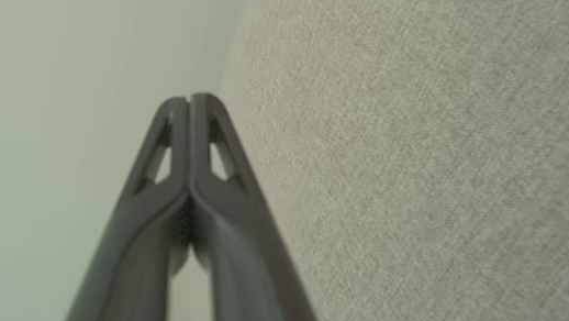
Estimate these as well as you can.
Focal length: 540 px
> What is the depth value of the point at <408, 135> in millimetres?
219 mm
> what's the real distance the point at <527, 113> to the point at <408, 135>
Answer in millimetres.
52 mm
> Based on this photo, what's the distance between the point at <116, 2> and the point at <416, 292> in millimetres?
584 mm
> Not the pixel distance, the real one: how far is the point at <354, 100> from the point at <111, 59> in millimetres?
552 mm
> Which is nearer to the camera, would you say: the point at <438, 281> or the point at <527, 113>?
the point at <527, 113>
> Less than 400 mm from the camera: is that where the point at <416, 292> is?
yep
> Work out how far the point at <354, 100> is from the camera's viewpoint. Answer in millimetres.
252 mm
> Range to the point at <111, 59> in millimetres?
721 mm
